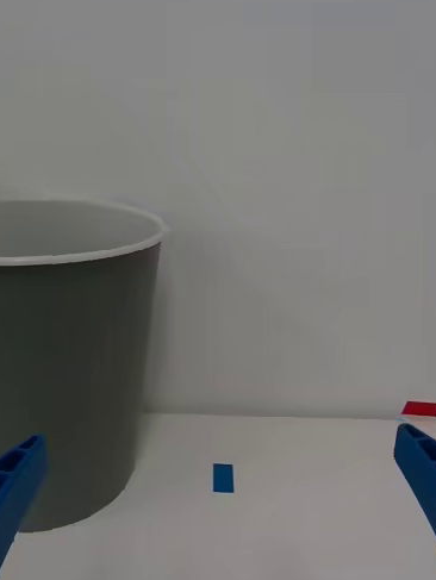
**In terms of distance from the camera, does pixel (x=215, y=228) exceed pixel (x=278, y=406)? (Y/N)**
N

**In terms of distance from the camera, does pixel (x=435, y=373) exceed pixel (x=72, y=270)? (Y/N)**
Y

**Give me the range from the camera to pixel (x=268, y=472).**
The camera is 0.444 m from pixel (x=268, y=472).

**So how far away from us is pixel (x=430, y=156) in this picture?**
About 0.444 m.

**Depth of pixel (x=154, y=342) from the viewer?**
Close to 0.504 m.

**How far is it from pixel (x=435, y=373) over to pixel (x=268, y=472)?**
About 0.234 m.

